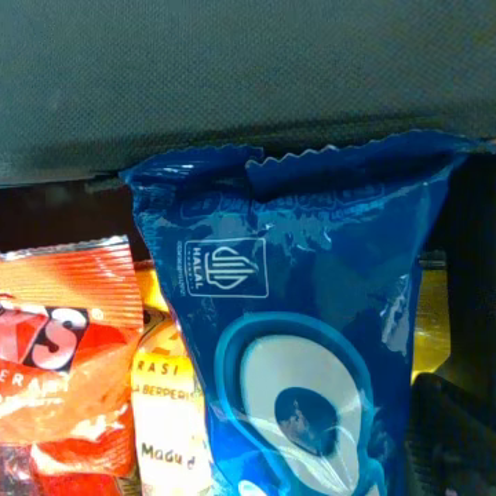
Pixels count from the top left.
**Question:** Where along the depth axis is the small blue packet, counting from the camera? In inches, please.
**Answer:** 2.9

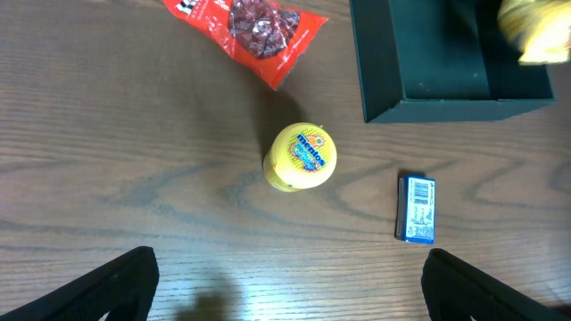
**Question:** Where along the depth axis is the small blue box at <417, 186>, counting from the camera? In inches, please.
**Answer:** 13.2

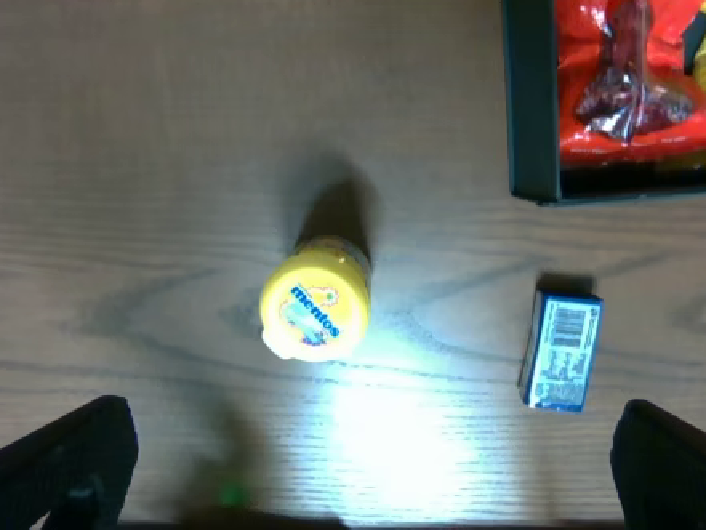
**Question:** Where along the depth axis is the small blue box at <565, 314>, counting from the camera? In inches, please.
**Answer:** 13.0

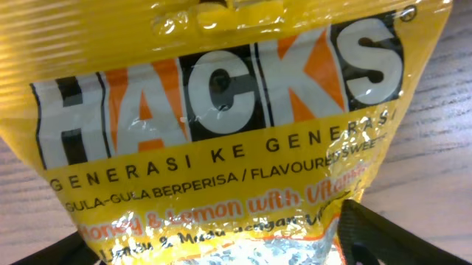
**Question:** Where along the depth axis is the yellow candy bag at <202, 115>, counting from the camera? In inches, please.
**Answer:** 2.3

